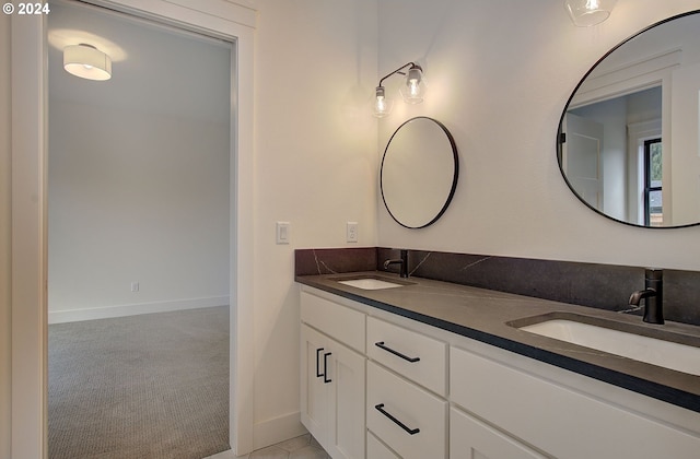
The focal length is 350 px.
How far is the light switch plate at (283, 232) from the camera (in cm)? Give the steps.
Endpoints: (283, 221), (282, 244)
Physical size ≈ 12.2 cm
Size in the image = √((283 − 282)² + (244 − 221)²) = 23 px
Distance from the camera = focal length × physical size ÷ size in the image = 350 × 12.2 ÷ 23 = 185.7 cm
